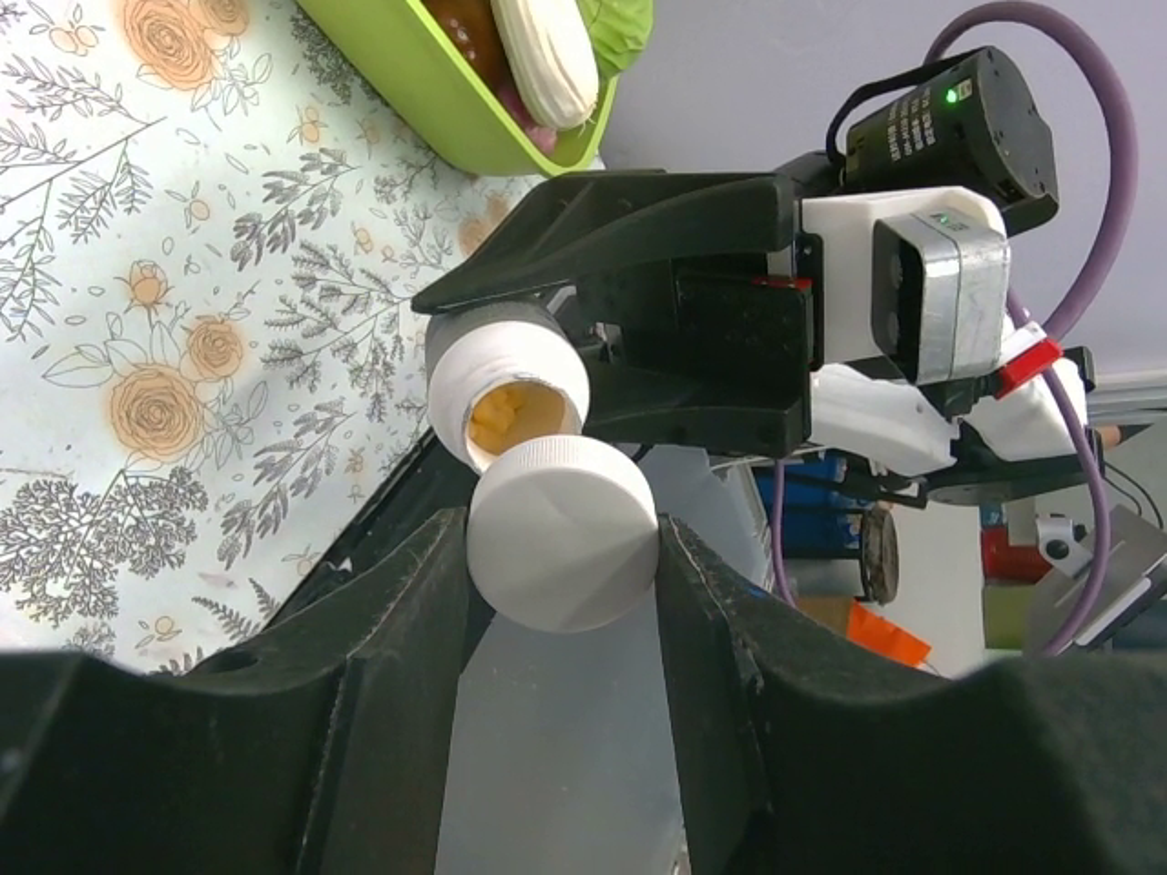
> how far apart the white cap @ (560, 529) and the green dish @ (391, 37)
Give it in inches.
13.3
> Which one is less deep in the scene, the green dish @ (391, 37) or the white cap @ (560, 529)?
white cap
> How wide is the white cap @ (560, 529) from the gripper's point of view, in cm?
3.7
